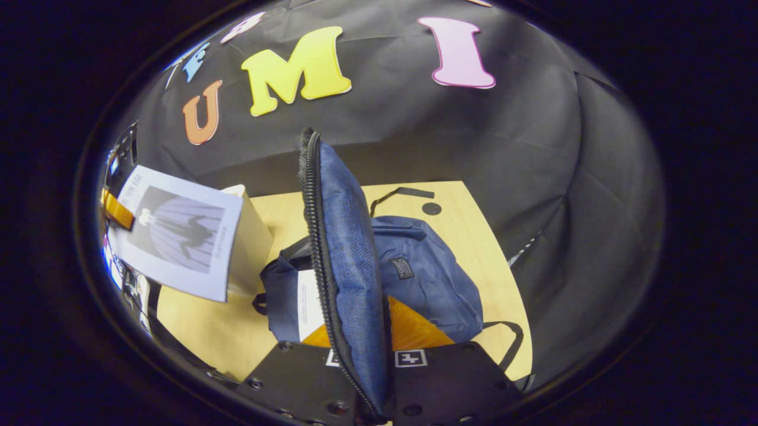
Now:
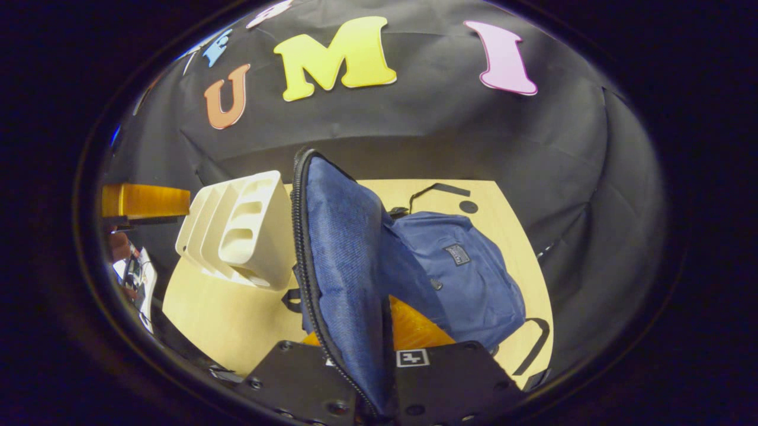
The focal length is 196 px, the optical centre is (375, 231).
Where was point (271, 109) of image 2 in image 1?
[240, 124]
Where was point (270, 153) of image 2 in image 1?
[241, 168]
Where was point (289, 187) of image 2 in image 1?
[261, 199]
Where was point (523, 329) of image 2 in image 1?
[489, 335]
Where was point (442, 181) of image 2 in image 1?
[406, 185]
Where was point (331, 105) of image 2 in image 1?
[293, 118]
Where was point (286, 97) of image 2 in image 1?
[253, 112]
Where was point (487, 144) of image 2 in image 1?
[447, 143]
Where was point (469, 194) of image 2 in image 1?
[433, 196]
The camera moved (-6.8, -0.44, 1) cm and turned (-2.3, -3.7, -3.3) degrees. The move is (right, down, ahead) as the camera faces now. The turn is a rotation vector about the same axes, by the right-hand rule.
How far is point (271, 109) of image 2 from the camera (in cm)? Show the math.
Same point in image 1: (240, 124)
Lens distortion: too large to triangulate
Depth ≈ 46.5 cm
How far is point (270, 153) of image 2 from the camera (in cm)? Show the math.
Same point in image 1: (241, 168)
Lens distortion: too large to triangulate
Depth ≈ 59.6 cm
